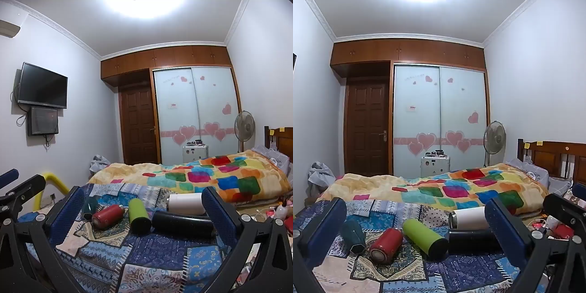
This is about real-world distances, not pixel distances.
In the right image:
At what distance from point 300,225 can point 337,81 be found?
9.064 feet

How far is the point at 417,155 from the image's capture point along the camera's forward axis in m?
2.41

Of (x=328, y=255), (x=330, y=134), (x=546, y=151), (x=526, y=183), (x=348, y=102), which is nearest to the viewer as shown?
(x=328, y=255)

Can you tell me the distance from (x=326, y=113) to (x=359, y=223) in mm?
2187

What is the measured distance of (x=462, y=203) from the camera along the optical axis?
90.1 cm

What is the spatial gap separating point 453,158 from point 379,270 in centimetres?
224.4

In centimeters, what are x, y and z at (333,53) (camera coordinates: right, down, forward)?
(-166.8, -156.5, 198.4)

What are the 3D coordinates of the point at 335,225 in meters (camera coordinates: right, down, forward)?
(-0.066, 0.052, 0.083)

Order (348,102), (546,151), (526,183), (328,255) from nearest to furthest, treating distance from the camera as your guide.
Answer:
(328,255) < (526,183) < (546,151) < (348,102)

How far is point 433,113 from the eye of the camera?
2.44 metres

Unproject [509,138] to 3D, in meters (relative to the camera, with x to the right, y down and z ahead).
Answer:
(0.949, -0.113, 2.125)

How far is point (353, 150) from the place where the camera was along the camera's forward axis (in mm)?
2751

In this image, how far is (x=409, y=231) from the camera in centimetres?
44.7

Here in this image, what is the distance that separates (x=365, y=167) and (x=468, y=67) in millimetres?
2528

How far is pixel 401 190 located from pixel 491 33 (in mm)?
2640

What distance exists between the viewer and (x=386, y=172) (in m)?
2.87

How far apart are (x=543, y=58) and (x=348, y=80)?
10.362 feet

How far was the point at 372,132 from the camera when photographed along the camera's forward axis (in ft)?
9.23

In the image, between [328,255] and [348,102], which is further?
[348,102]

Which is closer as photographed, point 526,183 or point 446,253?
point 446,253

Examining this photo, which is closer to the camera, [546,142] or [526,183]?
[526,183]

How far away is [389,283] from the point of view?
0.26m

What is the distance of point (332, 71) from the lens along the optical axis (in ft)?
7.02
